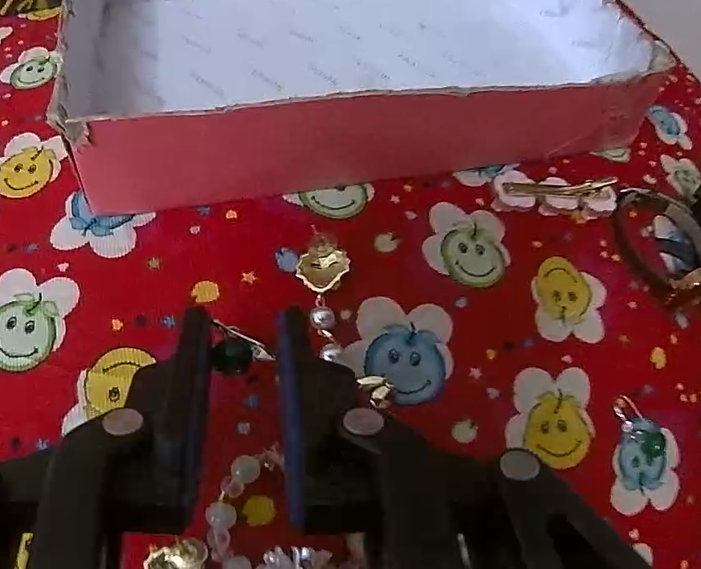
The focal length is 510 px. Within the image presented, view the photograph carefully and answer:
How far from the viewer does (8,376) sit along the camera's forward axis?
0.13 m

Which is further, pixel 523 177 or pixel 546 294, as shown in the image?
pixel 523 177

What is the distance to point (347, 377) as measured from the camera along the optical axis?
0.10 metres

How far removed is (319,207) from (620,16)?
21.5 centimetres

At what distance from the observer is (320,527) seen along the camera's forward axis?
75mm

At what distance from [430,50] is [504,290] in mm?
143

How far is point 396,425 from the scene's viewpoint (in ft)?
0.28

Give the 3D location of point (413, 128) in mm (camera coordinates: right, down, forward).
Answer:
(23, -53, 172)

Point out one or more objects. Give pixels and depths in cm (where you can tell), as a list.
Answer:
- red smiley cloth (2, 270): 14.7 cm
- pink box (333, 137): 16.5 cm
- dark green bead earring (237, 354): 12.5 cm
- clear bead bracelet (250, 534)
- green stone earring (643, 439): 16.1 cm

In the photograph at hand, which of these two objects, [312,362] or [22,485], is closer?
[22,485]

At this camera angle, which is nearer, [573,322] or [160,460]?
[160,460]

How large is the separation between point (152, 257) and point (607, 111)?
203mm

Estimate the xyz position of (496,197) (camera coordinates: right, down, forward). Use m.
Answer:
(0.062, -0.034, 0.203)

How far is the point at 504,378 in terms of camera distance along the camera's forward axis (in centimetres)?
16.6

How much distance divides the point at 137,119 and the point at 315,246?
0.240ft

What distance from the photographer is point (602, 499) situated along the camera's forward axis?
0.15 meters

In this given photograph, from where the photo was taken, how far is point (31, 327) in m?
0.14

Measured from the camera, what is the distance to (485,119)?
0.586 feet
